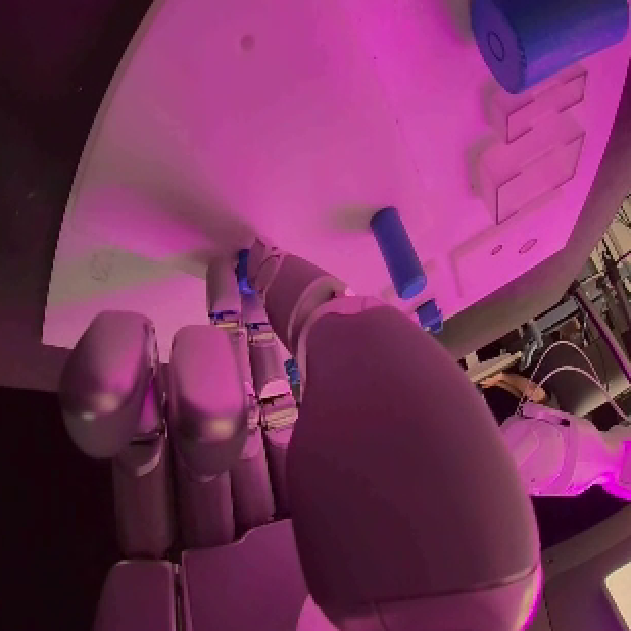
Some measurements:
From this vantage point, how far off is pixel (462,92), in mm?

About 103 mm

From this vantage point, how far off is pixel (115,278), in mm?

About 134 mm

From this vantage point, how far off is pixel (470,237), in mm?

About 205 mm

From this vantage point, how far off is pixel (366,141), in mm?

About 116 mm

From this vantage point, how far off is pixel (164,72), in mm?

About 71 mm

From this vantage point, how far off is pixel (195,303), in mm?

About 171 mm

